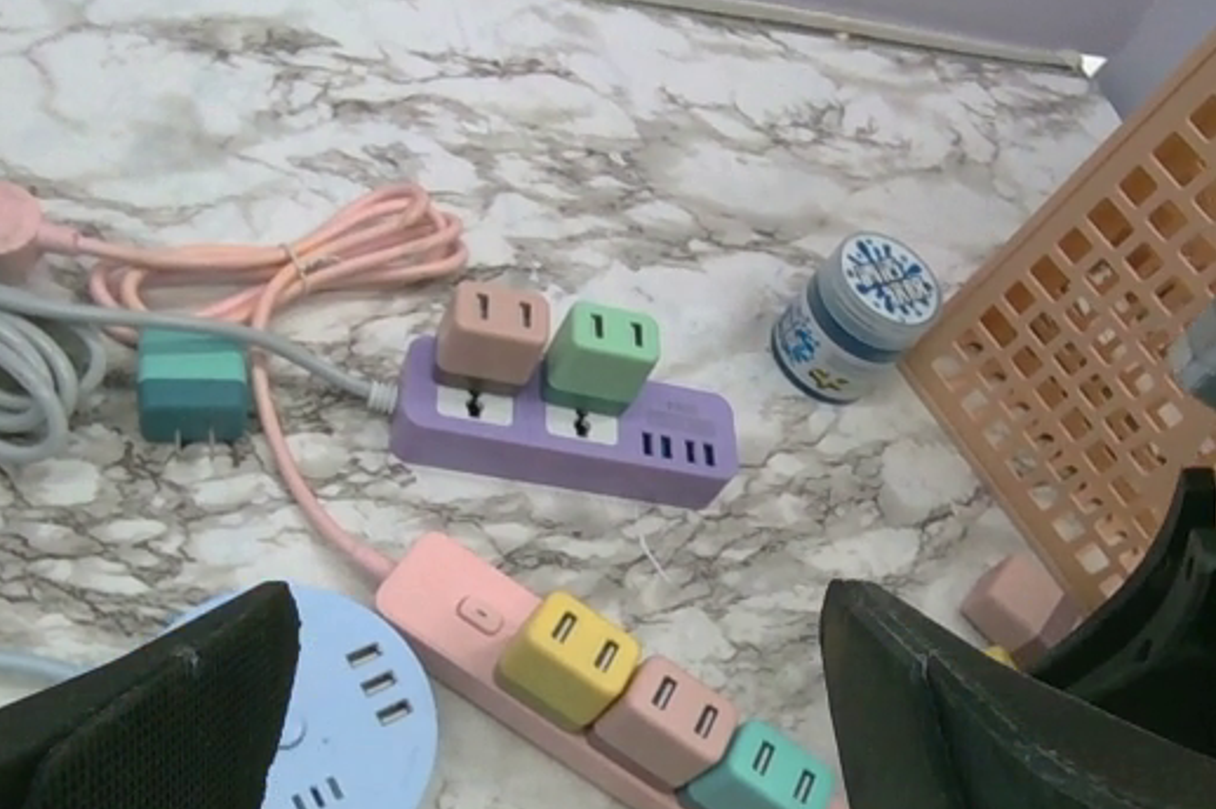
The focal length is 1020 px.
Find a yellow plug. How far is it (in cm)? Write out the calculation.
Position in the image: (568, 662)
Edges: (520, 630), (618, 696)
Apparent size = sqrt((618 - 520)^2 + (696 - 630)^2) = 118 px
True size ≈ 4.1 cm
Distance = focal length * true size / apparent size = 1020 * 4.1 / 118 = 35.4 cm
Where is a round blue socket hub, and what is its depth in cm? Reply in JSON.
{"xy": [361, 734], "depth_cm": 35.9}
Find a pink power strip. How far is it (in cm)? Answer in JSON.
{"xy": [457, 605], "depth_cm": 39.8}
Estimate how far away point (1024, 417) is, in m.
0.550
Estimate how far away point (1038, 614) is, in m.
0.508
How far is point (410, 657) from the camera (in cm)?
37.9
